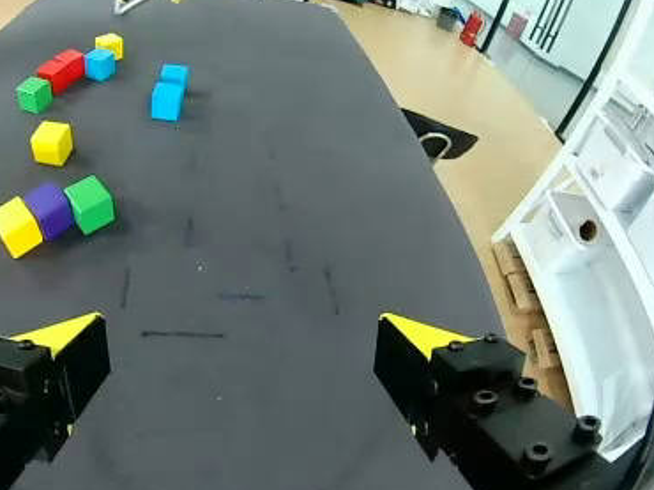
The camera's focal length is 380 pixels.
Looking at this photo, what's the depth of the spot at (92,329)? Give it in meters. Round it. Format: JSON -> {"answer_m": 0.10}
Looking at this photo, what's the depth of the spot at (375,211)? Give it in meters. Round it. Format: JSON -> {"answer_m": 0.38}
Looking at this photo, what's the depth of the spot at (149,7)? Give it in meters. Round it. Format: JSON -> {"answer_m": 0.53}
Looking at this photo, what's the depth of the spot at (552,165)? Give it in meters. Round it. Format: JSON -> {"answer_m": 1.32}
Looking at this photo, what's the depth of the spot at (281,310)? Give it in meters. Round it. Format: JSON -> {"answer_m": 0.28}
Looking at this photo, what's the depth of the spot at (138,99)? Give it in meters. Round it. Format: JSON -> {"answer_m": 0.37}
